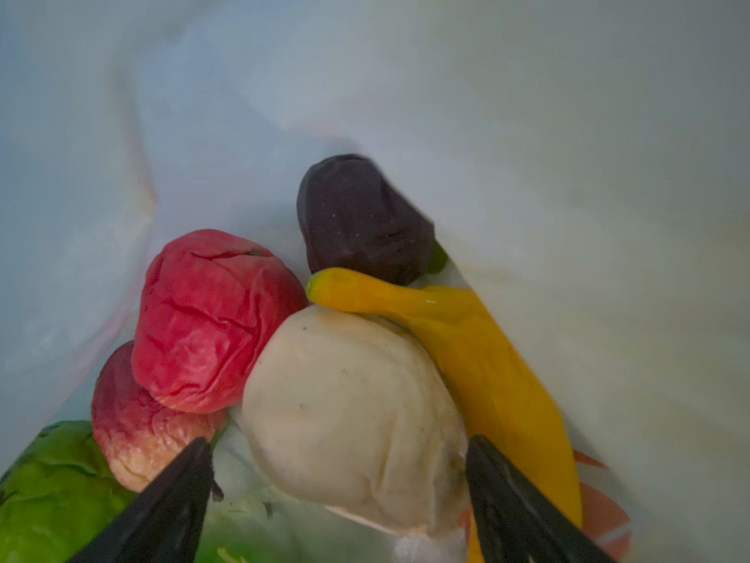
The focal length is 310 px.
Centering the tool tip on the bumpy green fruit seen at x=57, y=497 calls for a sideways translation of 0.119m left.
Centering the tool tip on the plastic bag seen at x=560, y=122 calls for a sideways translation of 0.104m right.
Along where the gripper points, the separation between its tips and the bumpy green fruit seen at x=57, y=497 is 0.018m.
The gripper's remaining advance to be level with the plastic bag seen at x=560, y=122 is 0.096m.
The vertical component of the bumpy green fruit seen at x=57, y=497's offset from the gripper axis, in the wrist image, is 0.053m down.
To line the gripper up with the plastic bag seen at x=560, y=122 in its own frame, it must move 0.082m up.
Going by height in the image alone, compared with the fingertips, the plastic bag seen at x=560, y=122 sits higher.
